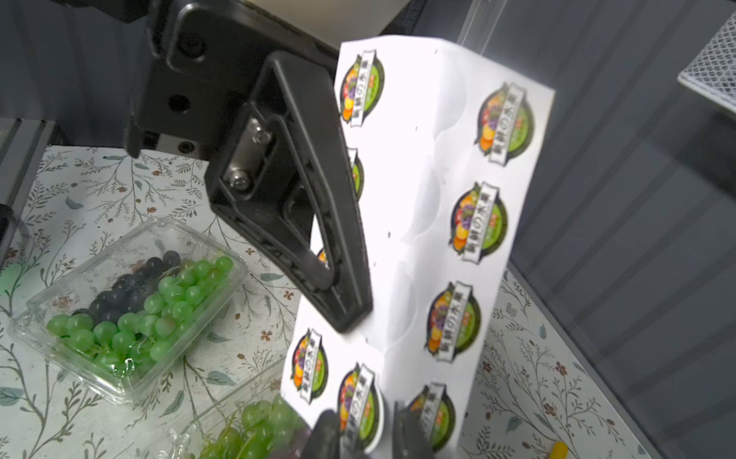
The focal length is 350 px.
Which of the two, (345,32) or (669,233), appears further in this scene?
(669,233)

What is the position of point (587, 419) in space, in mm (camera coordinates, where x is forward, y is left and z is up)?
(457, -292, -236)

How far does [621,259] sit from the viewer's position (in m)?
0.511

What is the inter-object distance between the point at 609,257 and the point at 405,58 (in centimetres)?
56.3

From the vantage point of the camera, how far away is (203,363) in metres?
0.372

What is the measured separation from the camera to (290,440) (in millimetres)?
303

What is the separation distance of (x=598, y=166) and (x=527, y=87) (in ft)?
1.760

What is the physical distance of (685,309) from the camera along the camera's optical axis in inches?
17.51

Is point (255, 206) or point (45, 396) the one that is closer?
point (255, 206)

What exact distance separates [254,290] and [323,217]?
0.379 metres

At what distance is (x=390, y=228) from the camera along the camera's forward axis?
9.6 centimetres

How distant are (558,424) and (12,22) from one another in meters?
0.877

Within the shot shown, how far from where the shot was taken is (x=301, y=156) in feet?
0.349

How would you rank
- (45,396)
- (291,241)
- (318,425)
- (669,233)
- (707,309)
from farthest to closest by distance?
(669,233), (707,309), (45,396), (291,241), (318,425)

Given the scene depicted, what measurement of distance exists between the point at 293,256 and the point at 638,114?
0.567 meters

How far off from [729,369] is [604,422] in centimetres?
15.3

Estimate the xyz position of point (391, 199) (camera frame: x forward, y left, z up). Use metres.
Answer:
(0.097, -0.006, 0.008)

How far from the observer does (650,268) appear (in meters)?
0.478

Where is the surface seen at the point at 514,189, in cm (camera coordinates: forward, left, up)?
(10.0, -4.2, 1.1)

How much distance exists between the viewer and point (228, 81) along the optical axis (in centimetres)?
11.0

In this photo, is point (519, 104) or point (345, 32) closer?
point (519, 104)

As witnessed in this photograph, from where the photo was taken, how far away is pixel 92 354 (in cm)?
30.6

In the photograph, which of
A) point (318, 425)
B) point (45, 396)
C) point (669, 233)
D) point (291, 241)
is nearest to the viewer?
point (318, 425)
